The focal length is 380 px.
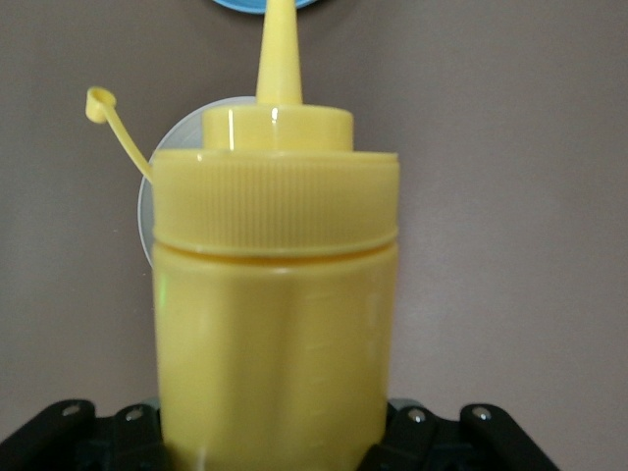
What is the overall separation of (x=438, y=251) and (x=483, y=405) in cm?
23.5

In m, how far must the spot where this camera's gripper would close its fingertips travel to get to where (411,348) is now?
0.200

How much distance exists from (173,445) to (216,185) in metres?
0.067

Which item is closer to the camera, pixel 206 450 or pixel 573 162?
pixel 206 450

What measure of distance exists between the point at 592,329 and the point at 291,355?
1.114ft

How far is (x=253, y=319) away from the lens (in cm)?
7.1

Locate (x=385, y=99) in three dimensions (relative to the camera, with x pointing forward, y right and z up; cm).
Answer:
(33.7, 6.1, 12.3)

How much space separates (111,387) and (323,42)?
0.393m

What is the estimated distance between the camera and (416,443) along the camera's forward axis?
0.327ft

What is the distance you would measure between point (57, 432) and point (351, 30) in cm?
35.5

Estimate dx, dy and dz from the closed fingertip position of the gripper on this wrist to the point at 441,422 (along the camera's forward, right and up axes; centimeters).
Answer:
(-5.8, 4.6, 0.8)

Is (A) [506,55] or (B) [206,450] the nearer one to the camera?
(B) [206,450]

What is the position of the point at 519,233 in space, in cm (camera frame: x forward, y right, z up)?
(32.1, 17.3, 0.3)

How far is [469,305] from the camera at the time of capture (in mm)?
328

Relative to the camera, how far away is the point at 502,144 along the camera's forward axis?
0.323m

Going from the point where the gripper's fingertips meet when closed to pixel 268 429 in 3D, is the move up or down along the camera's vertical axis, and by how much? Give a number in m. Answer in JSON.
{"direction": "up", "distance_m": 0.022}

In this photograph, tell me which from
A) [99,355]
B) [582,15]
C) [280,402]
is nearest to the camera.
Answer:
[280,402]

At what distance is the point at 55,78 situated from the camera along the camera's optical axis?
38.7cm

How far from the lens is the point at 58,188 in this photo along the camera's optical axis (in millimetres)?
387

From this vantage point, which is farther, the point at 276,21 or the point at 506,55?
the point at 506,55

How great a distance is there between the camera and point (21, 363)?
39.5 cm

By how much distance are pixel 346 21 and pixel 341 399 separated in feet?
1.150

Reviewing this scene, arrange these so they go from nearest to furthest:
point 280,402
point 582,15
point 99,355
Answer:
point 280,402, point 582,15, point 99,355

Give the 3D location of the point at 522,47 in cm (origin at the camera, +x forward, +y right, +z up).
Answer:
(32.0, 17.5, 16.1)

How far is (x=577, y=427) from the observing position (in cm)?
31.5

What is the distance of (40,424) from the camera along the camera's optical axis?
0.309ft

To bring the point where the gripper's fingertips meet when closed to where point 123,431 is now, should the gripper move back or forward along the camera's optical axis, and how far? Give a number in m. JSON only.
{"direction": "back", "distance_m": 0.064}
